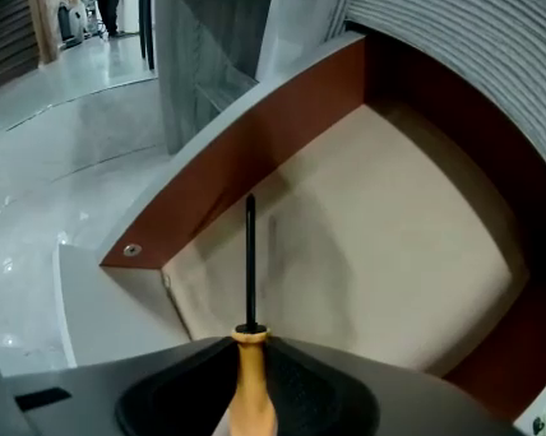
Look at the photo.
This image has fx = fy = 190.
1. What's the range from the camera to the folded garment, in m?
Not in this picture.
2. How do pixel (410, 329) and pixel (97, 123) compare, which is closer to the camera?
Pixel (410, 329).
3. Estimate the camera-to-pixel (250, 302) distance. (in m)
0.103 m.
